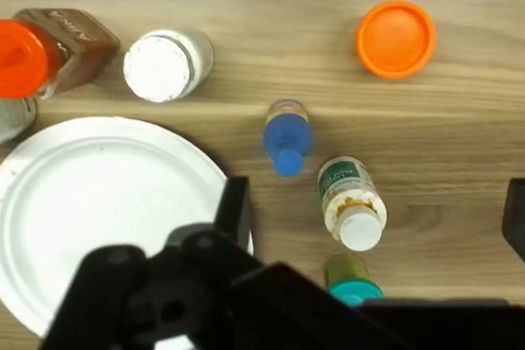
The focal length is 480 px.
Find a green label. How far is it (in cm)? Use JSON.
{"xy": [343, 170], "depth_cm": 35.3}
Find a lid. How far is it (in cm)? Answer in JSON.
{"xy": [395, 34], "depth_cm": 31.5}
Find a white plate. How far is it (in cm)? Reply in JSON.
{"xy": [105, 181], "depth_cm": 39.0}
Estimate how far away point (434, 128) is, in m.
0.384
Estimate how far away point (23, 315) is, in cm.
40.4
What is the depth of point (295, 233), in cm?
40.5
